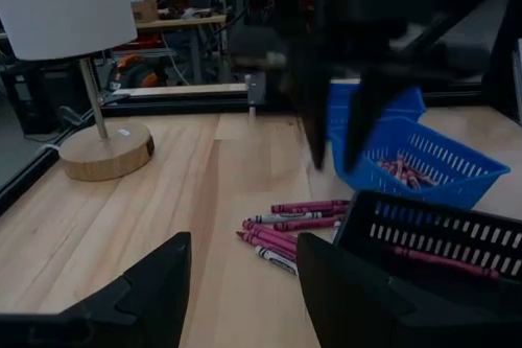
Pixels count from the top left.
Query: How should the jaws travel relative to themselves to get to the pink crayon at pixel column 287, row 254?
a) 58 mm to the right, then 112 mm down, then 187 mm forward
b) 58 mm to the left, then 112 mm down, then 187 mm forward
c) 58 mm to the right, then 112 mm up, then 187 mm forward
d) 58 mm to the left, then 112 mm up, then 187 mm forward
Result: a)
